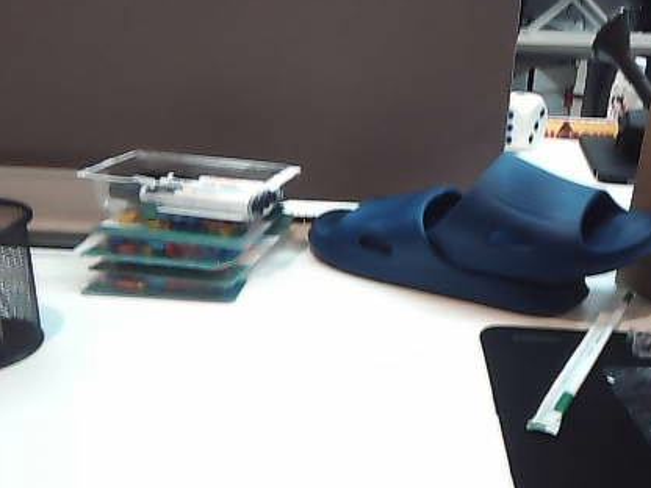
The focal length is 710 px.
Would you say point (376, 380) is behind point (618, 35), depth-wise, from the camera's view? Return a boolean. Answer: False
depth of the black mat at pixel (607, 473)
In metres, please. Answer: 0.385 metres
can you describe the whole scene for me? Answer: a white table holds a pair of dark blue slides, a stack of clear trays with small colourful bits and markers, and part of a black mesh holder on the left. on the right there's a black mat with a thin wrapped stick lying across it. a dark panel stands behind, with a big white die and some clutter visible past its edge.
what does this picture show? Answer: it shows a white tabletop with blue slip-on sandals, stacked clear trays, a black mesh holder and a black mat in front of a dark panel.
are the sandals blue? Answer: yes, they're dark blue.
